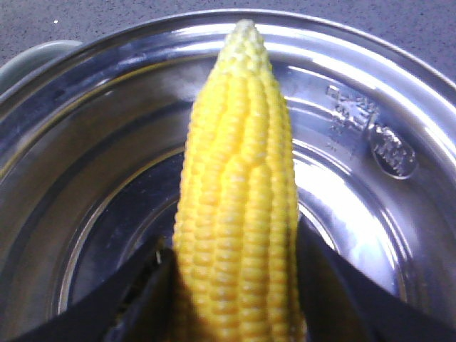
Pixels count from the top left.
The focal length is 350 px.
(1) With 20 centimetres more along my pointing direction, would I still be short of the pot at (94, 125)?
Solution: no
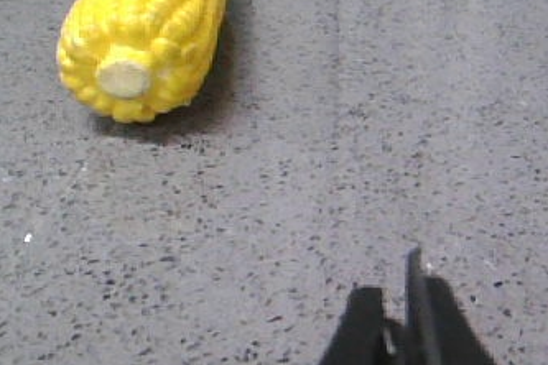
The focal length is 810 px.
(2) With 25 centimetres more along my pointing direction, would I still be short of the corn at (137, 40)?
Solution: no
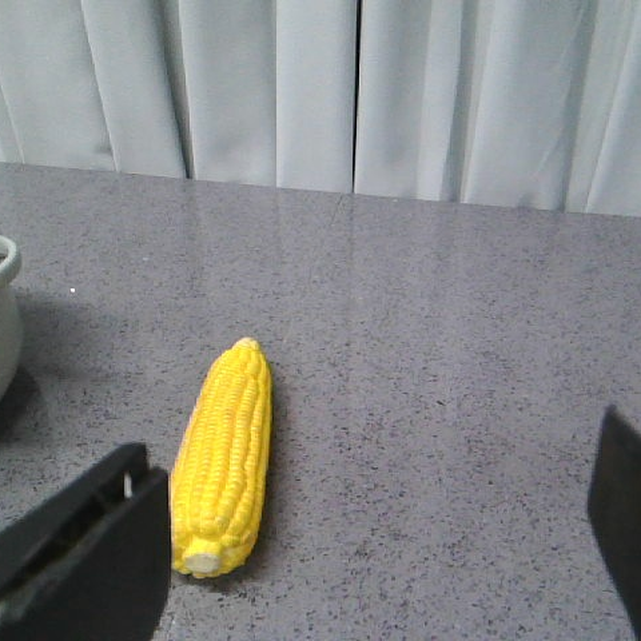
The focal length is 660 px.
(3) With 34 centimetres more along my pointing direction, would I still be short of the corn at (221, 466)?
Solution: no
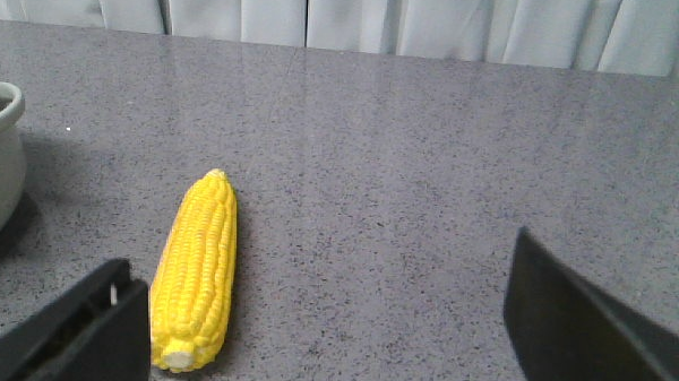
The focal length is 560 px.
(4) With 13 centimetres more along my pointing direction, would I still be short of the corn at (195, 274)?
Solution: yes
